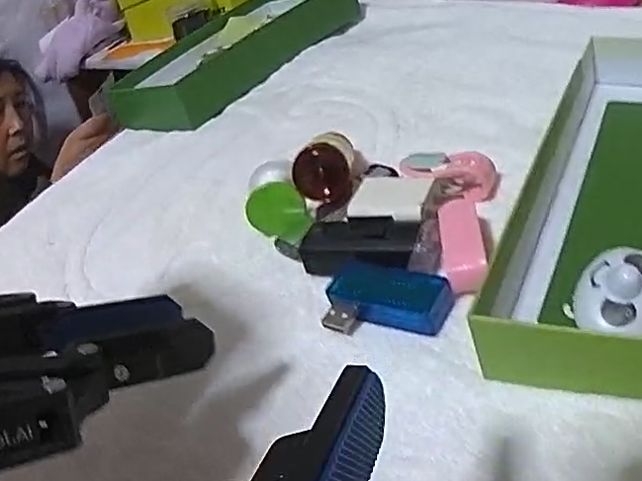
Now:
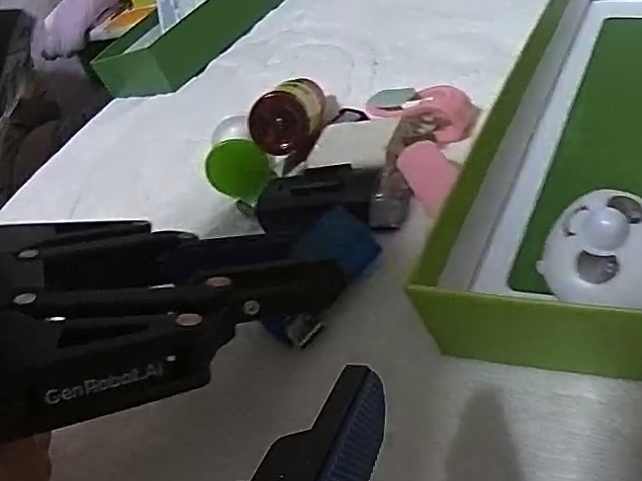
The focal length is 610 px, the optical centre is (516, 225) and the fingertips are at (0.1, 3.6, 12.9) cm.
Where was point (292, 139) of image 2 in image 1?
[333, 188]
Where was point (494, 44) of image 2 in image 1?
[512, 119]
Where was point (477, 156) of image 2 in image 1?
[517, 216]
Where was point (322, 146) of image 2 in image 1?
[361, 197]
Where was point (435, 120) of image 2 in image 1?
[464, 182]
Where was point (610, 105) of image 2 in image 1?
[617, 177]
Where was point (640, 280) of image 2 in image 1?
out of view
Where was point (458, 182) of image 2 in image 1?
[502, 236]
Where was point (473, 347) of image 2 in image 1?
[512, 371]
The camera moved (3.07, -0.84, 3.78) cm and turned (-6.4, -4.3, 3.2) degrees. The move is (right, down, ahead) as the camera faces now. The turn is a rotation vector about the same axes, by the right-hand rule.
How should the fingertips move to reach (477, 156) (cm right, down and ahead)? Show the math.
In image 1: (517, 216)
Lens distortion: small
Without the rotation = (517, 216) rotated by (6.4, 4.3, -3.2) degrees = (561, 146)
Disparity in x = 561 − 477 = 84 px
Pixels from centre = 561 − 516 = 45 px
Depth = (focal length × move right − pixels from centre × move ahead) / disparity = (610 × 3.07 − 45 × 3.78) / 84 = (1872.7 − 170.1) / 84 = 1702.6 / 84 = 20.3 cm
Right of the camera = (x − centre x) × depth / focal length = (477 − 516) × 20.3 / 610 = -1.3 cm
Down from the camera = (y − centre y) × depth / focal length = (156 − 225) × 20.3 / 610 = -2.3 cm
From the fingertips = (right, down, depth) − fingertips = (-1.3, -2.3, 20.3) − (0.1, 3.6, 12.9) = (-1.4, -5.9, 7.4) cm
If I closed now, would that point be between the fingertips? no
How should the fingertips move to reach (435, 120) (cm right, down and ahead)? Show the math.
In image 1: (464, 182)
Lens distortion: small
Without the rotation = (464, 182) rotated by (6.4, 4.3, -3.2) degrees = (505, 115)
Disparity in x = 505 − 435 = 70 px
Pixels from centre = 505 − 516 = -11 px
Depth = (focal length × move right − pixels from centre × move ahead) / disparity = (610 × 3.07 − (-11) × 3.78) / 70 = (1872.7 − (-41.58)) / 70 = 1914.28 / 70 = 27.3 cm
Right of the camera = (x − centre x) × depth / focal length = (435 − 516) × 27.3 / 610 = -3.6 cm
Down from the camera = (y − centre y) × depth / focal length = (120 − 225) × 27.3 / 610 = -4.7 cm
From the fingertips = (right, down, depth) − fingertips = (-3.6, -4.7, 27.3) − (0.1, 3.6, 12.9) = (-3.7, -8.3, 14.4) cm
If I closed now, would that point be between the fingertips? no
